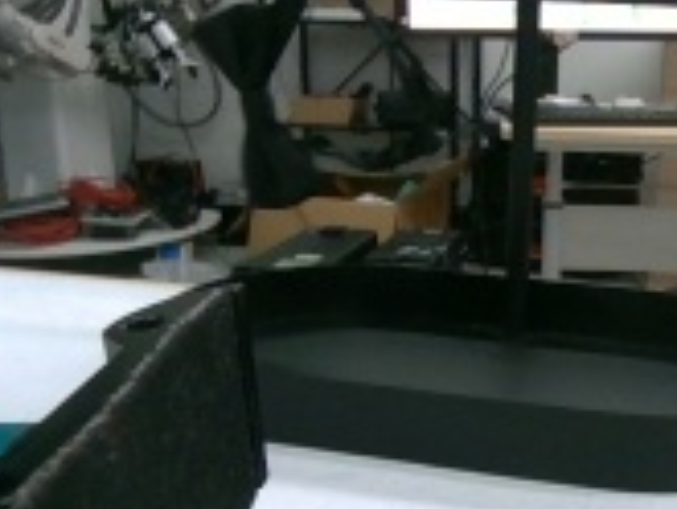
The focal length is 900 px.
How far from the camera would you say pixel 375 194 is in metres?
2.98

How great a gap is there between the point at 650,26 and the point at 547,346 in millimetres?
1484

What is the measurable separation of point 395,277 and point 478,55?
2.77 meters

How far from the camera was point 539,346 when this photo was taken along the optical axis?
17.69 inches

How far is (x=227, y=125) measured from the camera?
352.3cm

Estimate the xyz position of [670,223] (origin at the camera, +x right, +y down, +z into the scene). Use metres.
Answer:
(0.729, -0.071, 1.873)

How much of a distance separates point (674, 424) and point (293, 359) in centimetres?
20.9

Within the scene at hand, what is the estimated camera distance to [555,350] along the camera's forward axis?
1.456 feet

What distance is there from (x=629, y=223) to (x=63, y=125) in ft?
6.41

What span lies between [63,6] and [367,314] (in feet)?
9.05

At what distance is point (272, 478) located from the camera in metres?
0.33

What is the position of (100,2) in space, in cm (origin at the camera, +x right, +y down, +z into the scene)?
(-73.8, -81.6, 317.9)

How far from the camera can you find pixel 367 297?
1.603 feet

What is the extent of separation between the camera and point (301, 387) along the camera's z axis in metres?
0.34

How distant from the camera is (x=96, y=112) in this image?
3.26 m

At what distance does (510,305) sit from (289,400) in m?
0.15

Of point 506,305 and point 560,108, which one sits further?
point 560,108

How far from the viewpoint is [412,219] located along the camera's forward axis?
2803 millimetres

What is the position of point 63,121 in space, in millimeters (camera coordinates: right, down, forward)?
(-837, -419, 3123)
